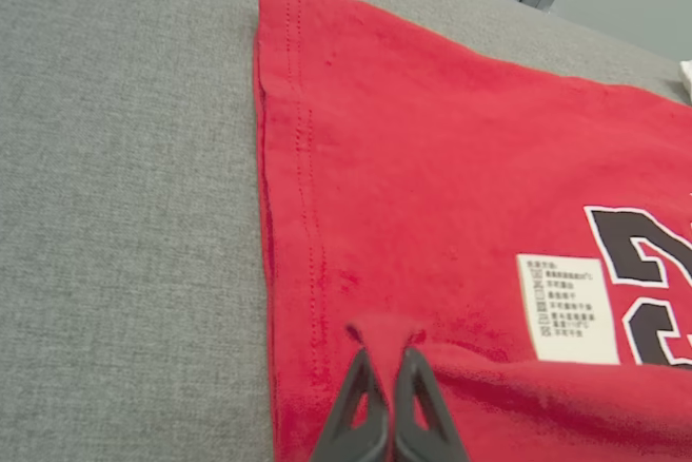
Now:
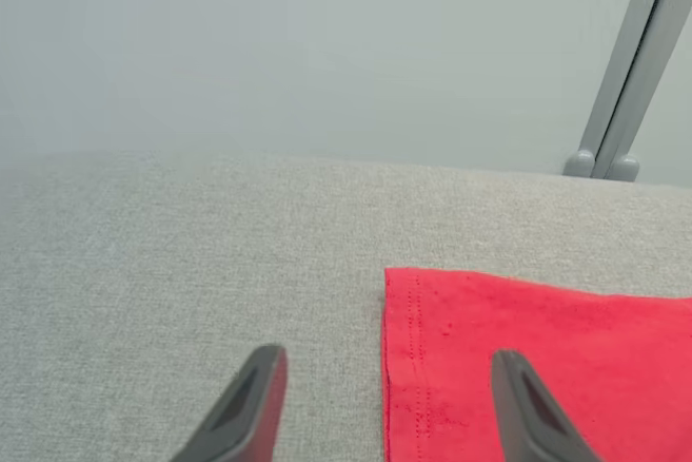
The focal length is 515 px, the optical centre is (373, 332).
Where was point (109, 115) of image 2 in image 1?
out of view
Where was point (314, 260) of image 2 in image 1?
[186, 3]
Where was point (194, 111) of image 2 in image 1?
out of view
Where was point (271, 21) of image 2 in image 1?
out of view
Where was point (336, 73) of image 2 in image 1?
out of view
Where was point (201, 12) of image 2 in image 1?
out of view
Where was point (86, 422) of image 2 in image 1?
out of view
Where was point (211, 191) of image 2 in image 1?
out of view
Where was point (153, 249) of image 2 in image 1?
out of view
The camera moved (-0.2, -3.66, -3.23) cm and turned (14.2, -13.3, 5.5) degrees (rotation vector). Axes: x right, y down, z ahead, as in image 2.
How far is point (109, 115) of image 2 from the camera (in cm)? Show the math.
In image 1: out of view, so can't triangulate
Depth ≈ 73.0 cm
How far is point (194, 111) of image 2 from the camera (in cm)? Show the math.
In image 1: out of view, so can't triangulate
Depth ≈ 72.3 cm
